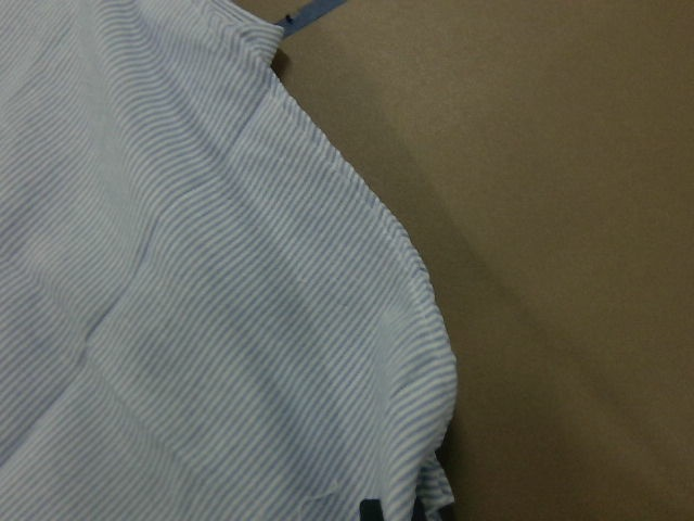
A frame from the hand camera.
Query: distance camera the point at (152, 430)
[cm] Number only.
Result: 16.4
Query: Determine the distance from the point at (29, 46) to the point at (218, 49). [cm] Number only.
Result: 9.9
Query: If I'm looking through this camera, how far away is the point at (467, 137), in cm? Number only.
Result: 19.1
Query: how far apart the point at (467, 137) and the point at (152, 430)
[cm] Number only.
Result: 15.2
